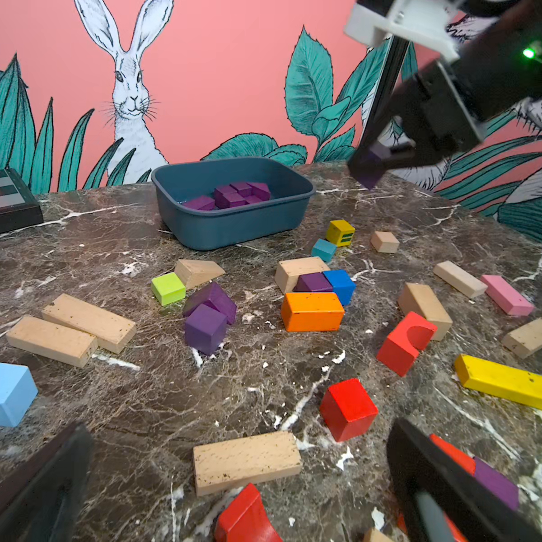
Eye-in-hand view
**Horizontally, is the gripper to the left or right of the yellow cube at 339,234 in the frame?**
left

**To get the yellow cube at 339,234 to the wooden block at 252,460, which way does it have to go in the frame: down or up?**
down

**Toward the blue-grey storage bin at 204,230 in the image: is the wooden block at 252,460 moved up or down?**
up

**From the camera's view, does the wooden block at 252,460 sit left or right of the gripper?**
right

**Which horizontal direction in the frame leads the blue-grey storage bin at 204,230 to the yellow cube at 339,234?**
right

